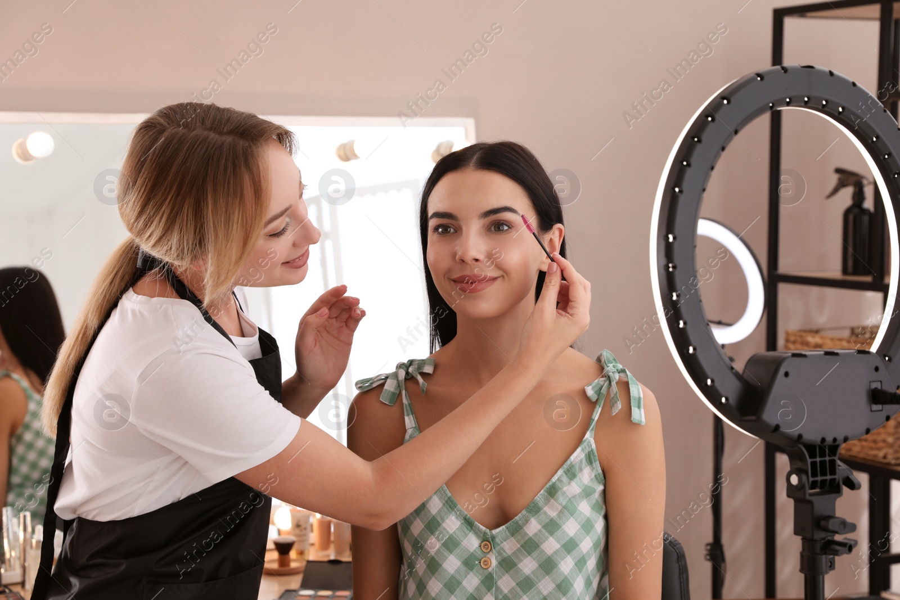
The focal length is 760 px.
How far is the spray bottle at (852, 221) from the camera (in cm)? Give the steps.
Opposite edges: (847, 169), (852, 275)
Real size ≈ 30.7 cm
Size in the image = √((852 - 847)² + (275 - 169)²) = 106 px
Distance = focal length × real size / size in the image = 760 × 30.7 / 106 = 220.1 cm
